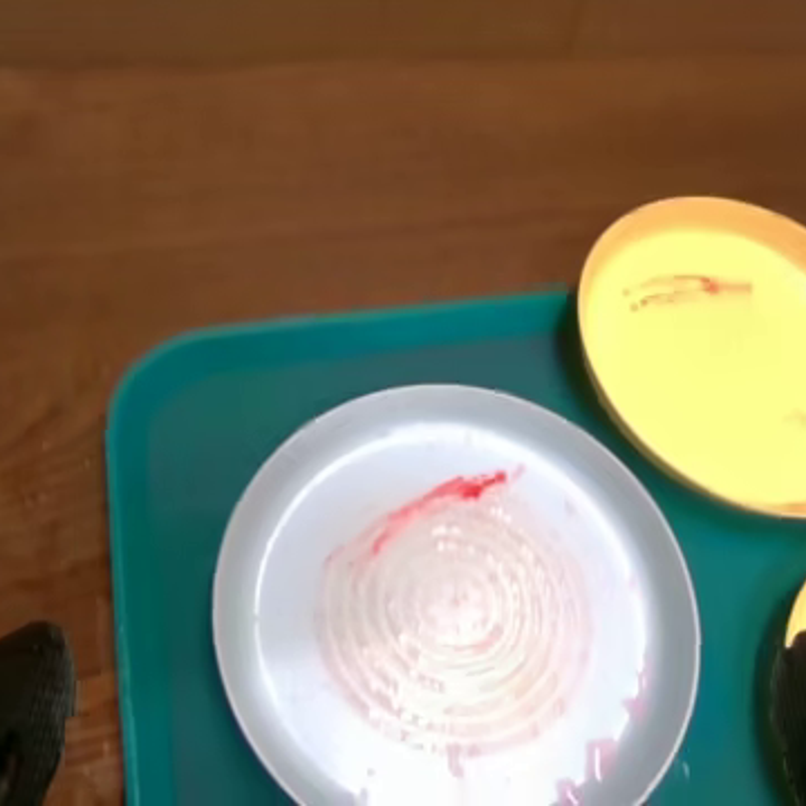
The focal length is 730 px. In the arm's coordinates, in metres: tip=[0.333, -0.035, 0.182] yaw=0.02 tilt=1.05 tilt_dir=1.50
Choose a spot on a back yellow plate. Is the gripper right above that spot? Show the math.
Back yellow plate: at (753, 361)
Spot straight below the gripper: (336, 800)
Error right in the picture ≈ 0.202 m
Error up in the picture ≈ 0.207 m
Picture right, in the arm's axes = (cos(yaw), sin(yaw)) = (cos(0.02), sin(0.02)) = (1.000, 0.020)
Picture up, in the arm's axes = (-sin(yaw), cos(yaw)) = (-0.020, 1.000)
Move = error right × picture right + error up × picture up = 0.202 × (1.000, 0.020) + 0.207 × (-0.020, 1.000) = (0.198, 0.211) m
Goal = tip + move = (0.333, -0.035) + (0.198, 0.211) = (0.531, 0.176) m
Length of the move = √(0.198² + 0.211²) = 0.289 m
Lined up (within 0.02 m)? 0.289 ≥ 0.02, so no
